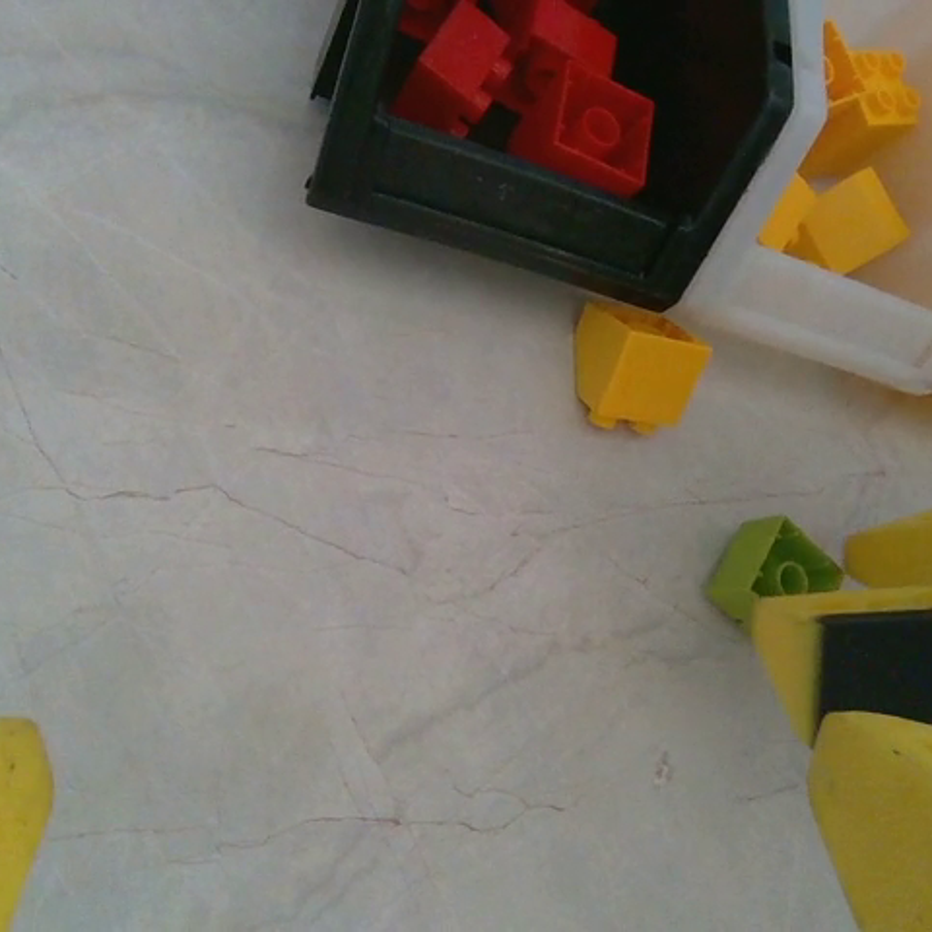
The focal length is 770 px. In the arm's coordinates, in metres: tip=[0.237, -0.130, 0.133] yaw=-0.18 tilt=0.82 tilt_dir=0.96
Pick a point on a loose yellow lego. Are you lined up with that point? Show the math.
Loose yellow lego: at (639, 364)
Where the gripper would land if lowered vertically: (241, 717)
Gap right in the picture ≈ 0.111 m
Gap up in the picture ≈ 0.103 m
Picture right, in the arm's axes = (cos(yaw), sin(yaw)) = (cos(-0.18), sin(-0.18)) = (0.984, -0.179)
Picture up, in the arm's axes = (-sin(yaw), cos(yaw)) = (0.179, 0.984)
Move = gap right × picture right + gap up × picture up = 0.111 × (0.984, -0.179) + 0.103 × (0.179, 0.984) = (0.128, 0.081) m
New position = tip + move = (0.237, -0.130) + (0.128, 0.081) = (0.365, -0.049) m
Distance to move = √(0.128² + 0.081²) = 0.151 m
Lined up (within 0.02 m)? 0.151 ≥ 0.02, so no
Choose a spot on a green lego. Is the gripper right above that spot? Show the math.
Green lego: at (771, 565)
Where the gripper would land if lowered vertically: (241, 717)
Gap right in the picture ≈ 0.166 m
Gap up in the picture ≈ 0.043 m
Picture right, in the arm's axes = (cos(yaw), sin(yaw)) = (cos(-0.18), sin(-0.18)) = (0.984, -0.179)
Picture up, in the arm's axes = (-sin(yaw), cos(yaw)) = (0.179, 0.984)
Move = gap right × picture right + gap up × picture up = 0.166 × (0.984, -0.179) + 0.043 × (0.179, 0.984) = (0.171, 0.013) m
New position = tip + move = (0.237, -0.130) + (0.171, 0.013) = (0.408, -0.117) m
Distance to move = √(0.171² + 0.013²) = 0.171 m
Lined up (within 0.02 m)? 0.171 ≥ 0.02, so no
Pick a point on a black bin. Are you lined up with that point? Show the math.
Black bin: at (492, 204)
Where the gripper would land if lowered vertically: (241, 717)
Gap right in the picture ≈ 0.055 m
Gap up in the picture ≈ 0.138 m
Picture right, in the arm's axes = (cos(yaw), sin(yaw)) = (cos(-0.18), sin(-0.18)) = (0.984, -0.179)
Picture up, in the arm's axes = (-sin(yaw), cos(yaw)) = (0.179, 0.984)
Move = gap right × picture right + gap up × picture up = 0.055 × (0.984, -0.179) + 0.138 × (0.179, 0.984) = (0.079, 0.126) m
New position = tip + move = (0.237, -0.130) + (0.079, 0.126) = (0.316, -0.004) m
Distance to move = √(0.079² + 0.126²) = 0.149 m
Lined up (within 0.02 m)? 0.149 ≥ 0.02, so no
